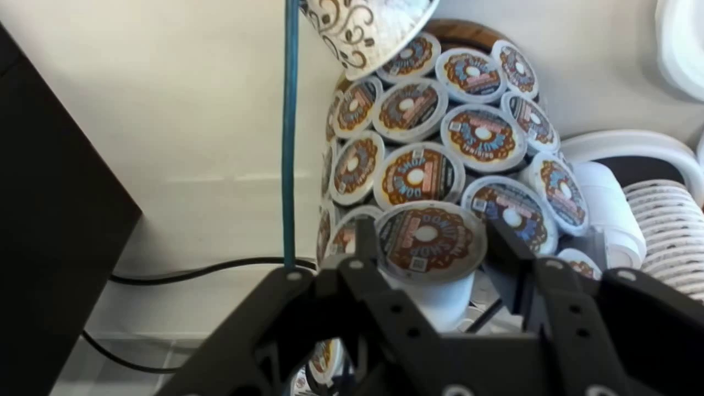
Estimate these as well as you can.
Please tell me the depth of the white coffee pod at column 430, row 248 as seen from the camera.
I'd estimate 7.1 inches.
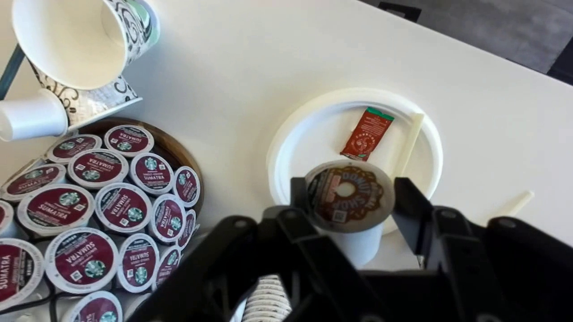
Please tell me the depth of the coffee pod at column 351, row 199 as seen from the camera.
I'd estimate 6.5 inches.
